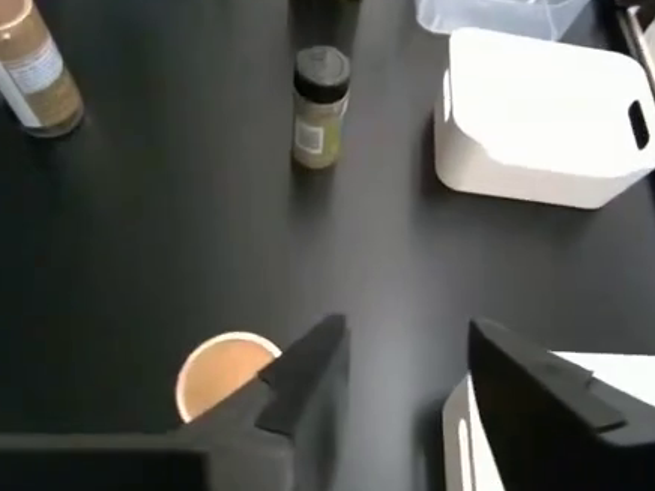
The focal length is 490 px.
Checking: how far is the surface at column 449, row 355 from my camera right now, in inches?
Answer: 15.2
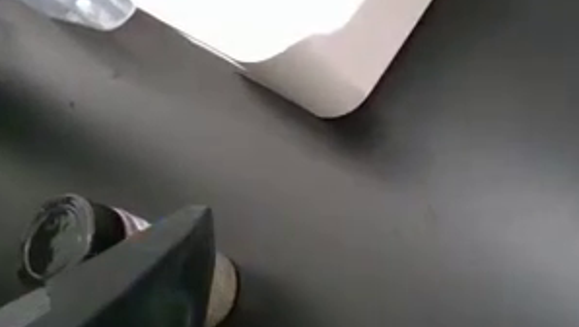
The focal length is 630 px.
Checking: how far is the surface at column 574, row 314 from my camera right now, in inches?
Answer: 10.2
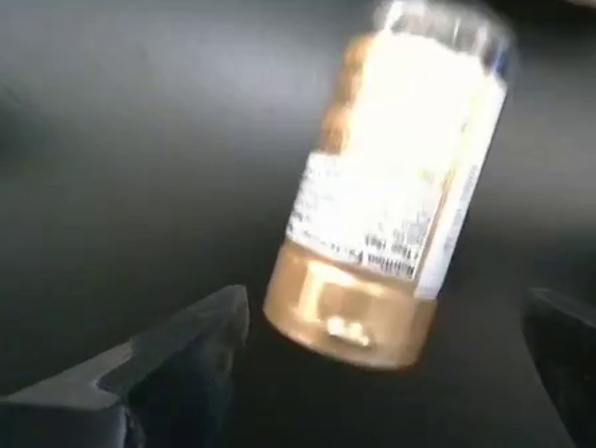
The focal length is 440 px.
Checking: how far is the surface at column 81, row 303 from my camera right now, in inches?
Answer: 7.7
